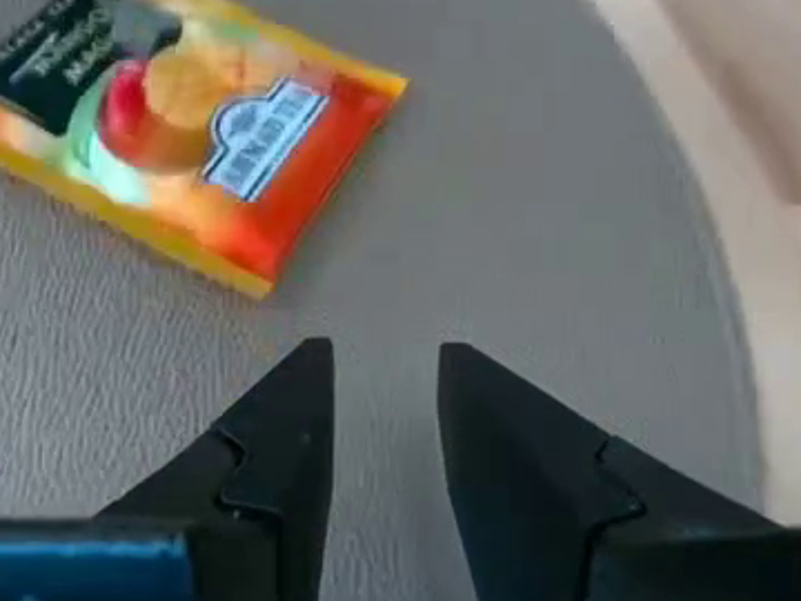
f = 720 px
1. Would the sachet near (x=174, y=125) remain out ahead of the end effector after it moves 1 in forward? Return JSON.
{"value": true}
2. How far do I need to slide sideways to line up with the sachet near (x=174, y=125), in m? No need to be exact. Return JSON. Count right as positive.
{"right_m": -0.04}
